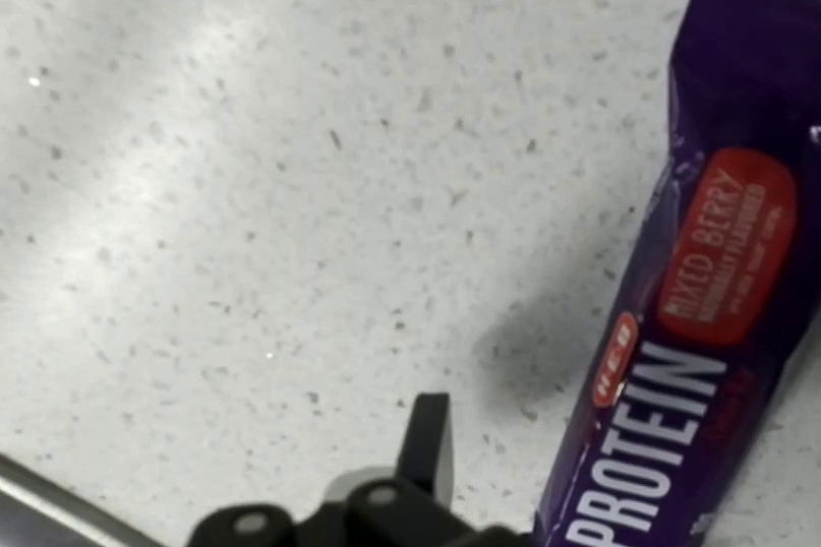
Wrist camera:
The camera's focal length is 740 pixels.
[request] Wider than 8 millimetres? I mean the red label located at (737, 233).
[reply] yes
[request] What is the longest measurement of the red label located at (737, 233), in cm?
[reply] approx. 3.6 centimetres
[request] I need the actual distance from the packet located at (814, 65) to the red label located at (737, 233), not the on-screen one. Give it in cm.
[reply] approx. 3.0 centimetres
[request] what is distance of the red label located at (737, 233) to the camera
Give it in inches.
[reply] approx. 5.2 inches
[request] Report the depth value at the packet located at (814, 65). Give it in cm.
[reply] approx. 12.0 centimetres
